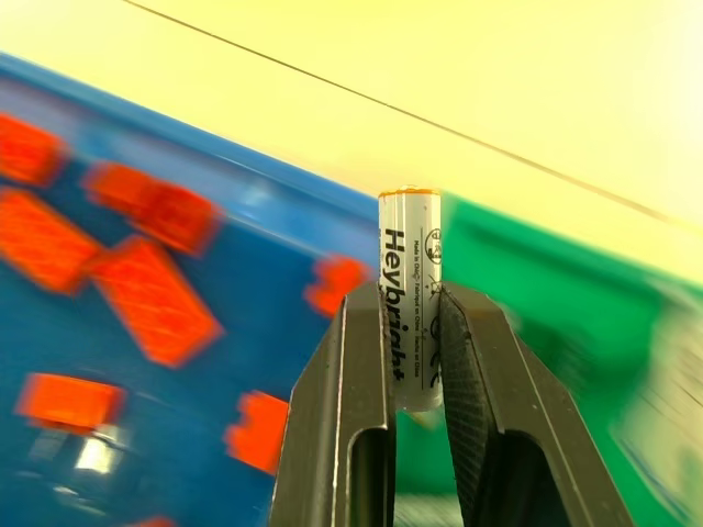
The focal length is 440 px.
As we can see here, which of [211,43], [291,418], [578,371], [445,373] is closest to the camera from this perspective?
[291,418]

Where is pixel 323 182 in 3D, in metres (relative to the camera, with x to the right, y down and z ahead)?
(-0.012, -0.042, 0.229)

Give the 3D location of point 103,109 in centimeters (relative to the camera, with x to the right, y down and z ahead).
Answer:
(-13.2, -8.4, 23.3)

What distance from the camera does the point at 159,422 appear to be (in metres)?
0.195

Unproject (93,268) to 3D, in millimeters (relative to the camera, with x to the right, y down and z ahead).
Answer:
(-126, 3, 214)

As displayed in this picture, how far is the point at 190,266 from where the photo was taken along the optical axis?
0.711ft

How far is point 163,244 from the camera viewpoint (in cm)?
21.9

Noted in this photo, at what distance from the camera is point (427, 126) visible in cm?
26.6

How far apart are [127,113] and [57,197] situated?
0.057 metres

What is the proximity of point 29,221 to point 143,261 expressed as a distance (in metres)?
0.064

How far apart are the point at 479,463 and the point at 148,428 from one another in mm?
177

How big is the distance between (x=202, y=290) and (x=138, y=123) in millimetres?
98

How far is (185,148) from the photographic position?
0.226 meters

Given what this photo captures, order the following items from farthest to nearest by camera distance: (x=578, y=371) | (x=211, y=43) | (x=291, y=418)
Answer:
(x=211, y=43), (x=578, y=371), (x=291, y=418)

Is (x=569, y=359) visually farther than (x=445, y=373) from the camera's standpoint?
Yes

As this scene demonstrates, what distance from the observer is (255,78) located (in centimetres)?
26.1

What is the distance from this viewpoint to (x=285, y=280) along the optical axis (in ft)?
0.715

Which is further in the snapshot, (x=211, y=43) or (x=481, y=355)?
(x=211, y=43)

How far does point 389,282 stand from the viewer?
0.294 feet

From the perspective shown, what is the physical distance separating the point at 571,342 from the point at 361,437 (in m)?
0.175

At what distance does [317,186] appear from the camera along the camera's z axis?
0.746ft

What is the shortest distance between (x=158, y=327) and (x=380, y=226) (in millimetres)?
157

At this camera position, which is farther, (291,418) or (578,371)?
(578,371)
